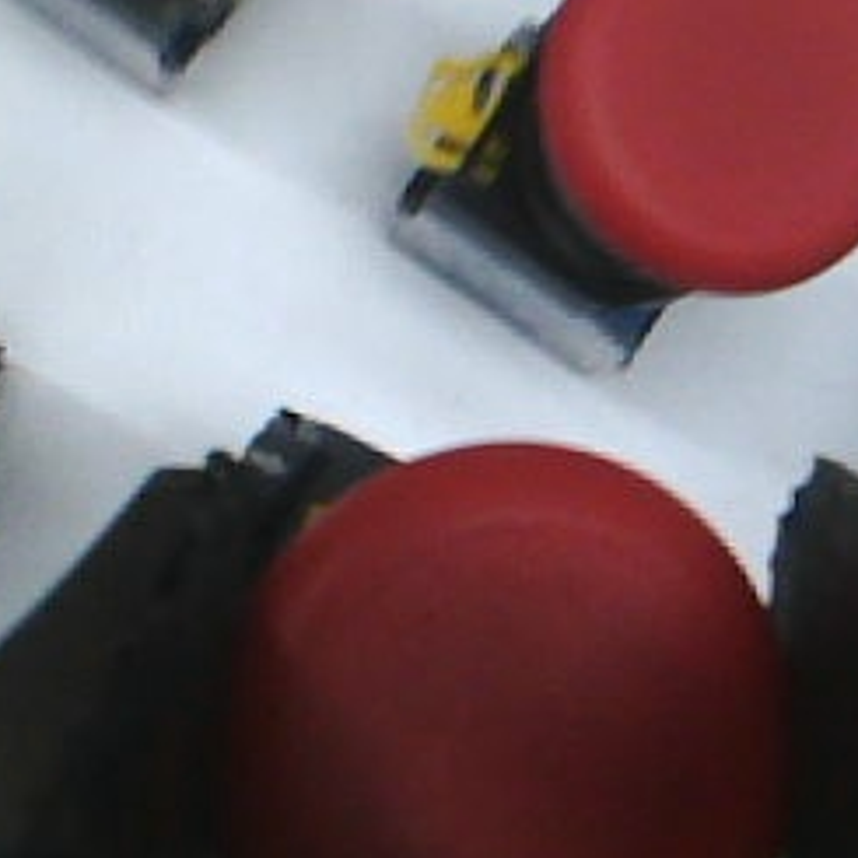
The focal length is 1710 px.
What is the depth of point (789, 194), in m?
0.16
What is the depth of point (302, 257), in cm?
22.9
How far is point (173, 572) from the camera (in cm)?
10.5
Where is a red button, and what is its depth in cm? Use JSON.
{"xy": [499, 803], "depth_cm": 10.7}
